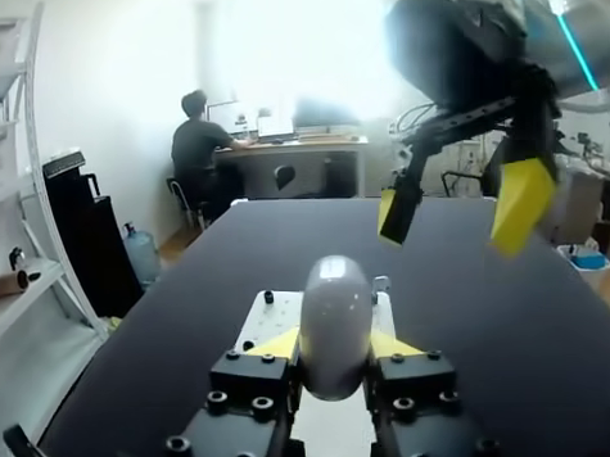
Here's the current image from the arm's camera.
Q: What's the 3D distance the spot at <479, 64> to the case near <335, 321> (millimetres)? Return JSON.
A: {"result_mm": 156}
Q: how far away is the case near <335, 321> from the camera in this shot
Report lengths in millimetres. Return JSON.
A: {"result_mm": 72}
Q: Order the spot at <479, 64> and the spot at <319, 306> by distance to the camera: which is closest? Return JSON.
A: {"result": "spot at <319, 306>"}
